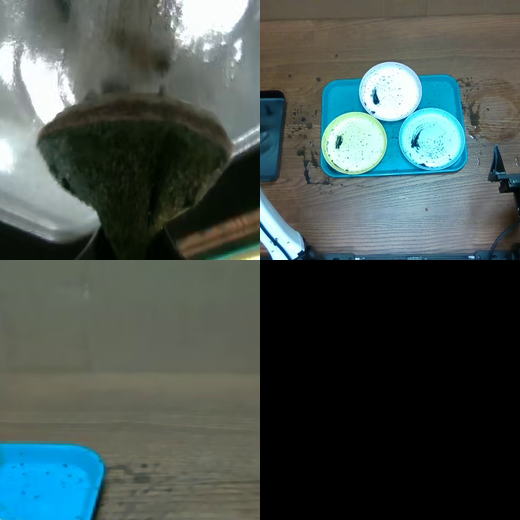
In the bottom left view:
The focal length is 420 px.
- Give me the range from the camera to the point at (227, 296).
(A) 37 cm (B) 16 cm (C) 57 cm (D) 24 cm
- (C) 57 cm
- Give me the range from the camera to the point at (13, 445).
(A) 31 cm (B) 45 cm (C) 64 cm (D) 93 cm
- (B) 45 cm
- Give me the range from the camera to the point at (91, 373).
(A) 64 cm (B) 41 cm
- (A) 64 cm
